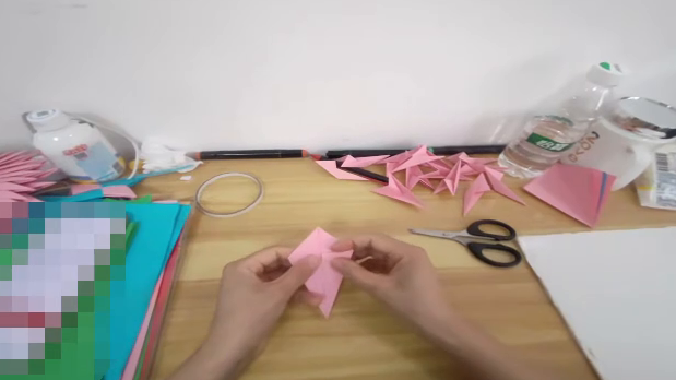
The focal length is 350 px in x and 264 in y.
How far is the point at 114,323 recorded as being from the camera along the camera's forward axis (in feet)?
1.143

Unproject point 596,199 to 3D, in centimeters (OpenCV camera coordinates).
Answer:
(31.1, 1.0, 44.0)

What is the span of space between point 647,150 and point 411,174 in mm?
270

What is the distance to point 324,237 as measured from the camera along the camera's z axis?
35.1cm

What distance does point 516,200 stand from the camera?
18.30 inches

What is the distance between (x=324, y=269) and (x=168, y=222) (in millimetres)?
185

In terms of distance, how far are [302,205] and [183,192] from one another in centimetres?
15.6

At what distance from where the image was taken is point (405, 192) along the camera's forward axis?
1.510ft

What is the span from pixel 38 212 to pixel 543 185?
649mm

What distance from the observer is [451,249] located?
0.415 m

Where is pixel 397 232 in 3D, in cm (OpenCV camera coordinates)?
(6.8, 6.1, 42.8)

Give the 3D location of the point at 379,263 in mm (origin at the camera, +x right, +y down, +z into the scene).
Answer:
(39, 88, 367)

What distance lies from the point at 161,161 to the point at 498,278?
17.12 inches

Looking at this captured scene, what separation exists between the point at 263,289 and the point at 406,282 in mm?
114

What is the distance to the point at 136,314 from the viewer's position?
0.357 m

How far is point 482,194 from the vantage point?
46.6cm

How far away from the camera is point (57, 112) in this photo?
34.5 cm

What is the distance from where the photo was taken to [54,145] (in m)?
0.368
